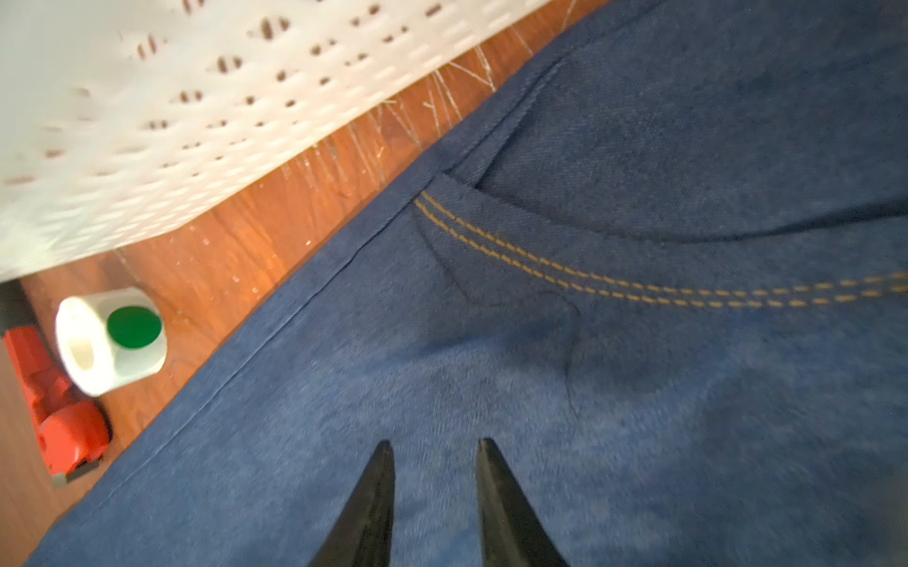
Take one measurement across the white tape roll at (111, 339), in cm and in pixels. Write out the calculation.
Real span ≈ 5.0 cm
Edges: (98, 293), (123, 384)
Span in pixels = √((123 - 98)² + (384 - 293)²) = 94 px
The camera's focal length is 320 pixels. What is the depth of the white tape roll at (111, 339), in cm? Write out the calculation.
Distance from the camera = focal length × real span / span in pixels = 320 × 5.0 / 94 = 17.0 cm
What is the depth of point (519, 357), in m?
0.118
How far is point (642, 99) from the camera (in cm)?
9.4
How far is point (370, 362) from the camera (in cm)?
14.0
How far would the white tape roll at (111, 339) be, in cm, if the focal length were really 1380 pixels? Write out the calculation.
Distance from the camera = focal length × real span / span in pixels = 1380 × 5.0 / 94 = 73.4 cm
